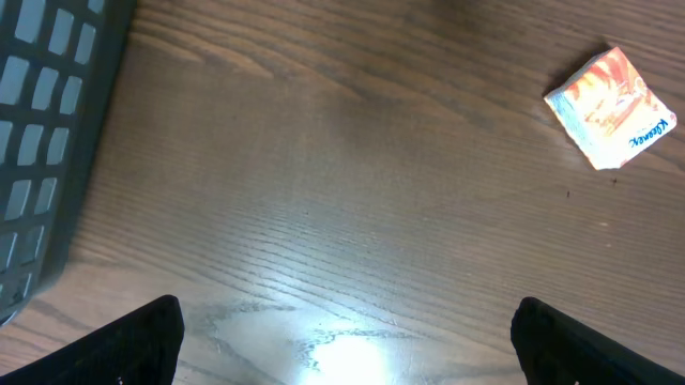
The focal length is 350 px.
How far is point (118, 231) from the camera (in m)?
0.298
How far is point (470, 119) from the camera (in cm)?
28.3
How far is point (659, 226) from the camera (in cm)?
28.5
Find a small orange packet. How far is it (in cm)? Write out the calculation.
Pixel: (614, 118)
Edges: (579, 71), (642, 150)
Size in pixels = √((642 − 579)² + (150 − 71)²) = 101 px
Real size ≈ 7.5 cm
Distance from the camera = focal length × real size / size in pixels = 350 × 7.5 / 101 = 26.0 cm
